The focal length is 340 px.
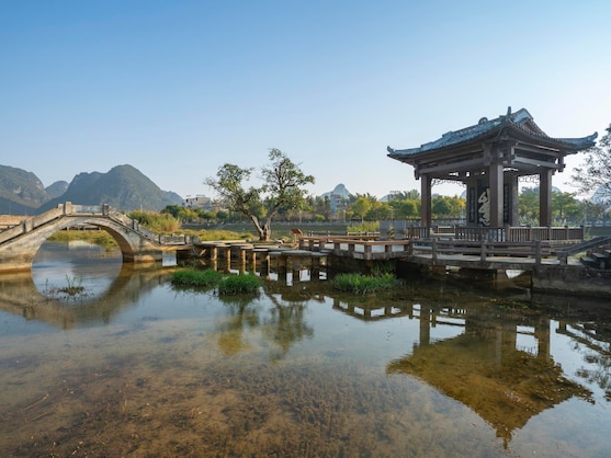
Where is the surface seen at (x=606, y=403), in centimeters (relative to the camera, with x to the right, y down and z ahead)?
(446, 260, 498)

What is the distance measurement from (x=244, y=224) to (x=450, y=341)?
5487cm

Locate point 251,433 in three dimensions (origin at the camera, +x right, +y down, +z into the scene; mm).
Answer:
(-670, 2564, 4299)

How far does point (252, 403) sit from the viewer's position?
5001mm

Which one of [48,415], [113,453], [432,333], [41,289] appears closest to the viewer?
[113,453]

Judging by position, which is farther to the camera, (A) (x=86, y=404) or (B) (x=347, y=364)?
(B) (x=347, y=364)

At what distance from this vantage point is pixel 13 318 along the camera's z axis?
32.3 feet

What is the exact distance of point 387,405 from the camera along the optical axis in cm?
492

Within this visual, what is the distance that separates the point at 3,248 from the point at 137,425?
17.3 m

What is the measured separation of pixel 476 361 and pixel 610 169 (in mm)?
23993

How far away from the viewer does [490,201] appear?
13.4 meters

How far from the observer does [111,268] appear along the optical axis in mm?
19298

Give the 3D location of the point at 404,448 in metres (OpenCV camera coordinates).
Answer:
(1.16, 2.58, 3.99)

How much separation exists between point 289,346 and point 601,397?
17.8 ft

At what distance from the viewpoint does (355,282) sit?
12.4 meters

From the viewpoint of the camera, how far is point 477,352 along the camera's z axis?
6.97m

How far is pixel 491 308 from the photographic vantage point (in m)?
10.0

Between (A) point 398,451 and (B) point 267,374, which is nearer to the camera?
(A) point 398,451

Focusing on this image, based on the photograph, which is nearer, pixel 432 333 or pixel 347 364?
pixel 347 364

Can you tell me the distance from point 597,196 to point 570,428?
27083 millimetres

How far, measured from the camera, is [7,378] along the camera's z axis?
5.91 m

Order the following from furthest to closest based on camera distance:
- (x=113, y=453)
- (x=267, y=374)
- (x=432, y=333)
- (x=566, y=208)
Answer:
(x=566, y=208), (x=432, y=333), (x=267, y=374), (x=113, y=453)

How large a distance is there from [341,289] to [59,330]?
8.66 metres
